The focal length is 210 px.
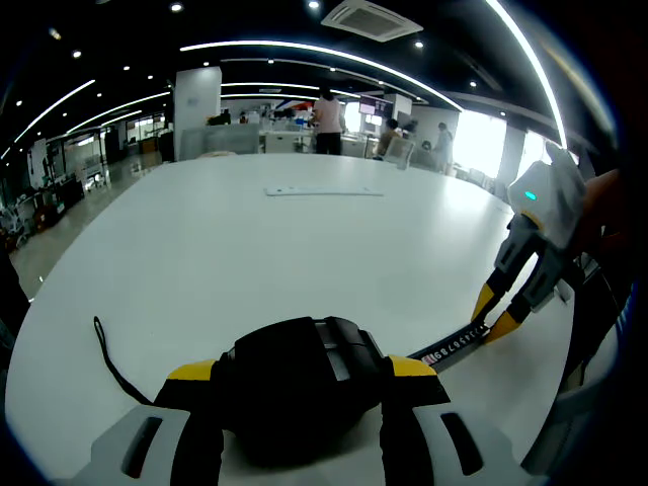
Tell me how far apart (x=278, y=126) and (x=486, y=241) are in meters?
5.129

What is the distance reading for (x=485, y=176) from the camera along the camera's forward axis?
3.483 m

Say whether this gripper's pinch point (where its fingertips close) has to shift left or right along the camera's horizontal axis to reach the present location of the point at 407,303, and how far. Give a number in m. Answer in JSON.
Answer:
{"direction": "right", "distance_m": 0.101}

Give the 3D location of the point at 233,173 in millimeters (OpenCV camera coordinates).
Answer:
(-237, -248, 583)

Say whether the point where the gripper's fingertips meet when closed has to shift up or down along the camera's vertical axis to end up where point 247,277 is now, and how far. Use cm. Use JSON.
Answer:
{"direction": "up", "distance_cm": 3.5}

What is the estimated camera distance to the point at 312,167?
2.343 ft

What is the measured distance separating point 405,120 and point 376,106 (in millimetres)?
1180

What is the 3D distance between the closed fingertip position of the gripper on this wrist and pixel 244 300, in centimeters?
11.2

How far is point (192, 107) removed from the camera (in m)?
3.687

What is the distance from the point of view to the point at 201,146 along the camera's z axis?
950mm

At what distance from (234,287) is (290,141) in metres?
3.116

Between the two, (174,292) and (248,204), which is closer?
(174,292)

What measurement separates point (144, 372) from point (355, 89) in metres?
7.135

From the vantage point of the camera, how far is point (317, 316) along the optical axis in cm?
19.5

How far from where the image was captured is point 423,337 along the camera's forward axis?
0.587 feet

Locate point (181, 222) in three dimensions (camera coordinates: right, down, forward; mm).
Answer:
(-224, -59, 319)

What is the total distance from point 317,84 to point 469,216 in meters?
6.217

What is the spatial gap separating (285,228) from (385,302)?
18.5cm

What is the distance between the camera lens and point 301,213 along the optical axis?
37.8 centimetres

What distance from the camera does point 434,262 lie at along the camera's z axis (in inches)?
11.46

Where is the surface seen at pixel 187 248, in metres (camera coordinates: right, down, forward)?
(-0.170, -0.011, 0.259)

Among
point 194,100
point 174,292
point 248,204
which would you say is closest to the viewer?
point 174,292

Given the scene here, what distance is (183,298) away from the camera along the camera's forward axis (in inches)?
7.50

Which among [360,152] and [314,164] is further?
[360,152]

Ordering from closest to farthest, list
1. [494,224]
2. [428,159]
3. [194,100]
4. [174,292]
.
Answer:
[174,292] < [494,224] < [428,159] < [194,100]

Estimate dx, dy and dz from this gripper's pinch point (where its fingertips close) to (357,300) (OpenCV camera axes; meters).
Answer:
(0.043, -0.013, 0.102)

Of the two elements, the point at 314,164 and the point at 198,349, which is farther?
the point at 314,164
